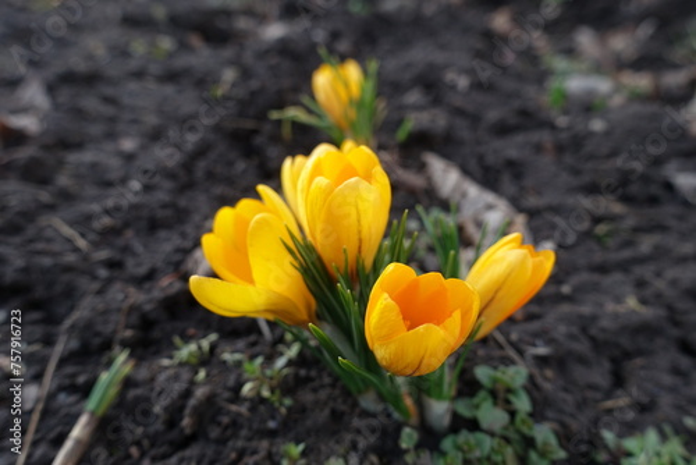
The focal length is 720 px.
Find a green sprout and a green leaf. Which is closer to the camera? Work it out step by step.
Green sprout: pixel (191, 351), depth ≈ 24.1 cm
Green leaf: pixel (379, 386), depth ≈ 19.3 cm
Depths: 19.3 < 24.1
Answer: green leaf
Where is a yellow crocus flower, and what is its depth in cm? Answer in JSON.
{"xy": [254, 263], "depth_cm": 18.4}
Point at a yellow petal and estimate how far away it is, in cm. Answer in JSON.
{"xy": [242, 300], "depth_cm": 18.4}
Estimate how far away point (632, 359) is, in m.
0.271
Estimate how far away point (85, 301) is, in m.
0.265
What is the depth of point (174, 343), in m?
0.252
